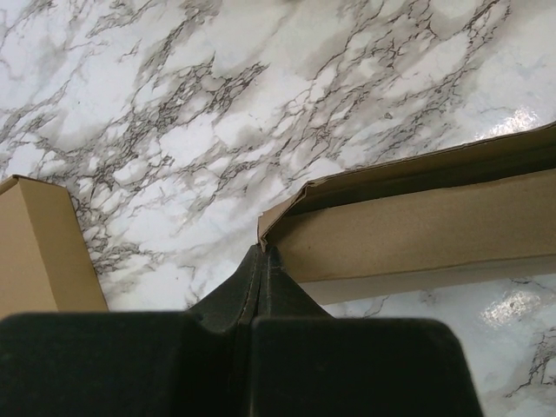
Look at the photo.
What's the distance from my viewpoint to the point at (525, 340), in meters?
The depth is 0.229 m.
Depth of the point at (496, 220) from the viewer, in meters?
Maybe 0.127 m.
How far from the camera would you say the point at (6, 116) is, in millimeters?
The camera is 391 mm from the point at (6, 116).
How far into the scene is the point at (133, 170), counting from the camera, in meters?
Approximately 0.332 m.
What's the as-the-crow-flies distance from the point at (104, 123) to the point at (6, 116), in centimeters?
I get 14.3 cm.
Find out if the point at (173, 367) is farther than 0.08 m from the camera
No.
